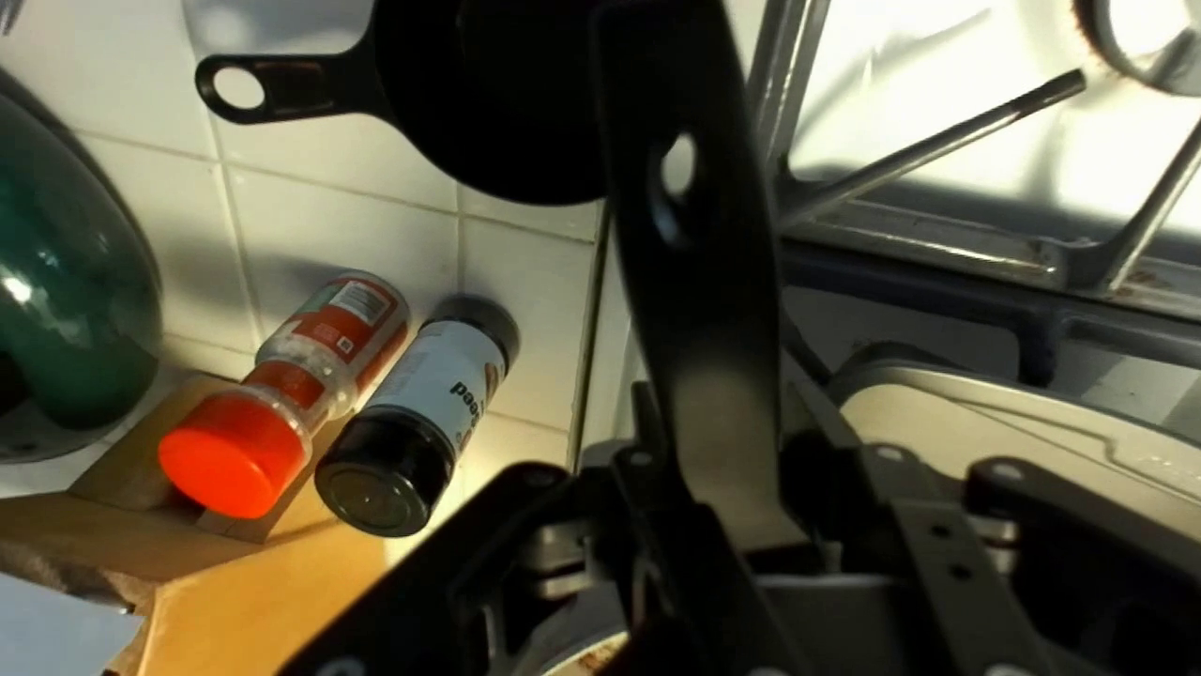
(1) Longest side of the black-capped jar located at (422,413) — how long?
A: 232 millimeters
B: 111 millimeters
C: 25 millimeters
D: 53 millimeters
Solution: B
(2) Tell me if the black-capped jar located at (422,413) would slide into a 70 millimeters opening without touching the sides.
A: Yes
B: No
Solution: A
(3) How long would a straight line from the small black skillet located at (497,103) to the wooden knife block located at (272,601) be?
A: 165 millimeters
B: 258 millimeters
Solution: B
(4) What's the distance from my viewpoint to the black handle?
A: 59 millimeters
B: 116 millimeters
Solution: B
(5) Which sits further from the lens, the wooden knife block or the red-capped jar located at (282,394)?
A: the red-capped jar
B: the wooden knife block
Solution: B
